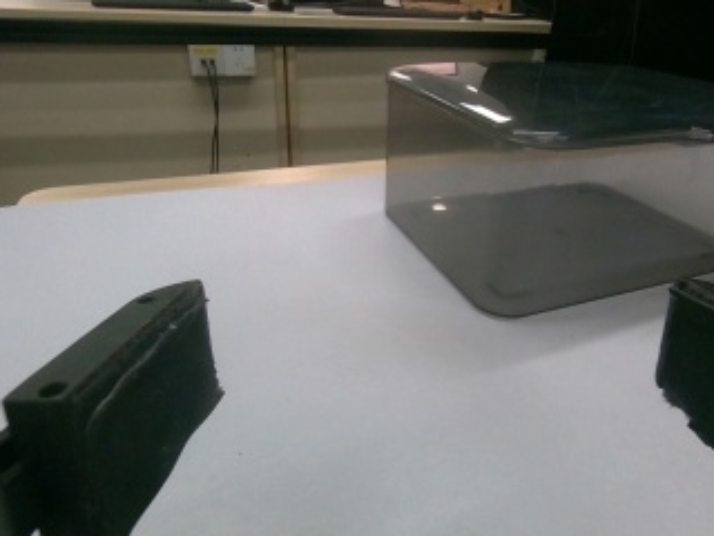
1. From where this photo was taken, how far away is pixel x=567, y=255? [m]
0.244
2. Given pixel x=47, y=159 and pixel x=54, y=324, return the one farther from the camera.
pixel x=47, y=159
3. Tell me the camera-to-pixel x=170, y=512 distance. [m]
0.164
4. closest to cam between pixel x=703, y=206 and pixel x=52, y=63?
pixel x=703, y=206
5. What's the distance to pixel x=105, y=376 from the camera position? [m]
0.063
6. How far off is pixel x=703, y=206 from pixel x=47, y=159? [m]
1.462
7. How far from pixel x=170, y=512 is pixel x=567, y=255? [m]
0.208
